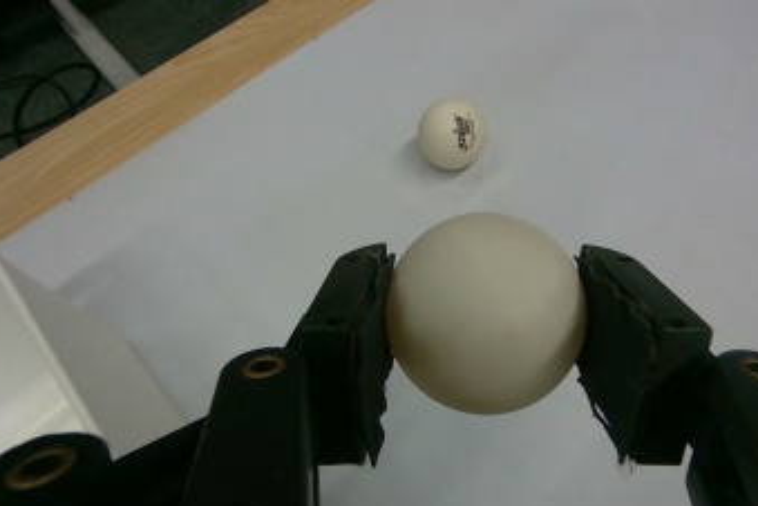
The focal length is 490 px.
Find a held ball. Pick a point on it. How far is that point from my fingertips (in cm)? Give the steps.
Where the fingertips would meet: at (479, 301), depth ≈ 11.4 cm
Held ball: at (484, 314), depth ≈ 8.4 cm
Forward = object depth - fingertip depth = 8.4 - 11.4 = -3.0 cm
Right of the fingertips ≈ -0.2 cm
Down from the fingertips ≈ 0.0 cm
Total distance = √(forward² + right² + down²) = √((-3.0)² + (-0.2)² + 0.0²) = 3.0 cm
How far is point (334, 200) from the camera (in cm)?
29.3
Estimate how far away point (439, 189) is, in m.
0.292
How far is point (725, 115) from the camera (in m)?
0.308
